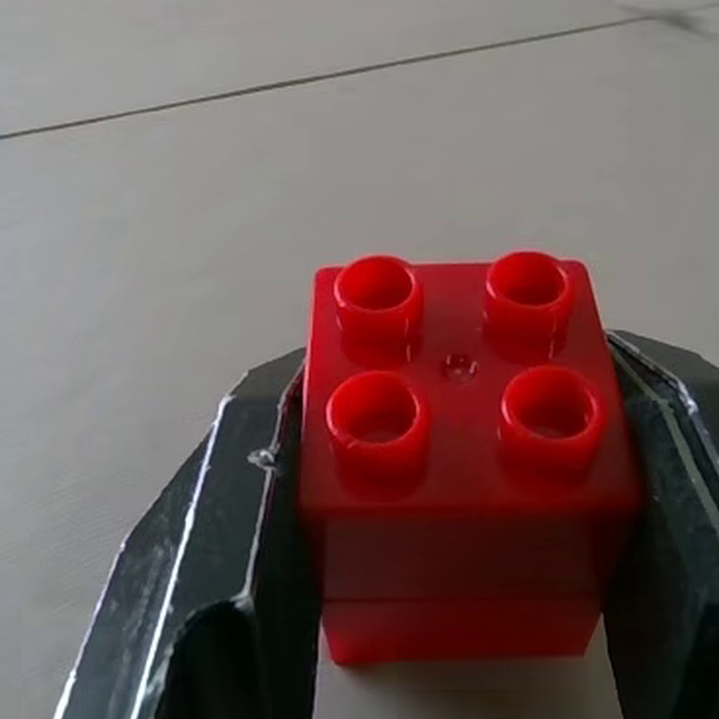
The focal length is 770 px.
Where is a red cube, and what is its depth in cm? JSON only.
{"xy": [467, 499], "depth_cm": 6.6}
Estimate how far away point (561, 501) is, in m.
0.066
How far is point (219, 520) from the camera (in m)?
0.062
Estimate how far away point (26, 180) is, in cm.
15.8
